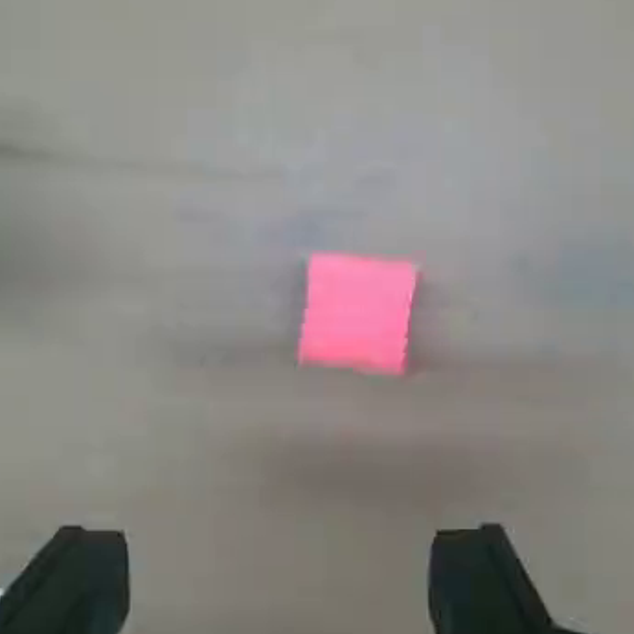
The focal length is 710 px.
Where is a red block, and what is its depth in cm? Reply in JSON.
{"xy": [357, 294], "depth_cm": 41.8}
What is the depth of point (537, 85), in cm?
50.2
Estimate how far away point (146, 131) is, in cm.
51.4
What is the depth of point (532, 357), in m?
0.518
